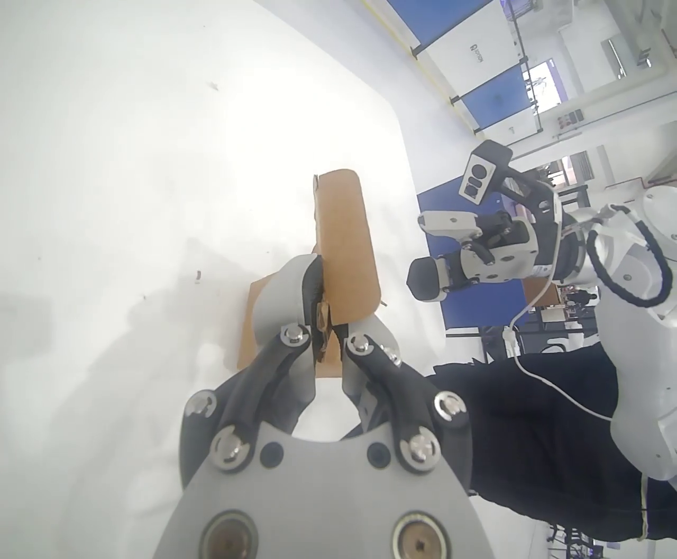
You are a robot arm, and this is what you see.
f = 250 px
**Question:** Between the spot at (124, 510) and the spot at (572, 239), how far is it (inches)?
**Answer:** ~16 inches

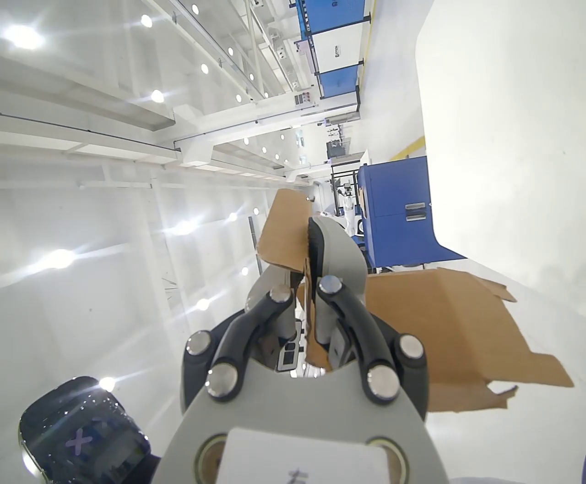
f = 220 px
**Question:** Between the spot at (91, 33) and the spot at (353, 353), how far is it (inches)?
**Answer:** ~203 inches

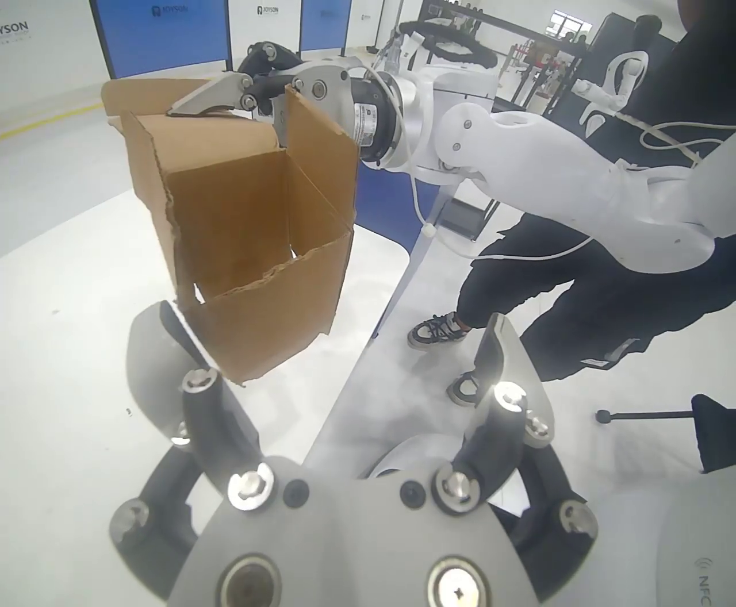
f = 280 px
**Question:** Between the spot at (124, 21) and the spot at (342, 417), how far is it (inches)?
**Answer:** ~140 inches

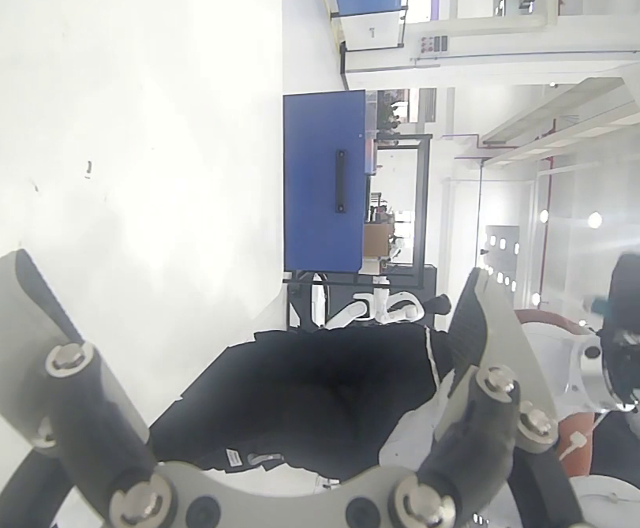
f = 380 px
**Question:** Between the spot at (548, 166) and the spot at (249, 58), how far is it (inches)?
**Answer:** ~323 inches

